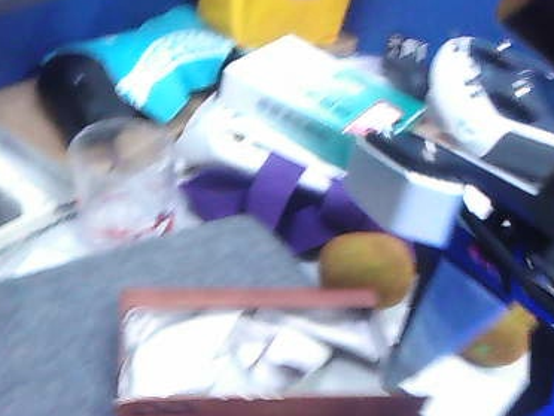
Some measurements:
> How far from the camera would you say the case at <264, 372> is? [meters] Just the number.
0.400
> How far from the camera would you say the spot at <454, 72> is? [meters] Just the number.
0.621
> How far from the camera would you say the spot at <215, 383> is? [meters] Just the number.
0.387
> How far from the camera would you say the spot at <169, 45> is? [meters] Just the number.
0.674
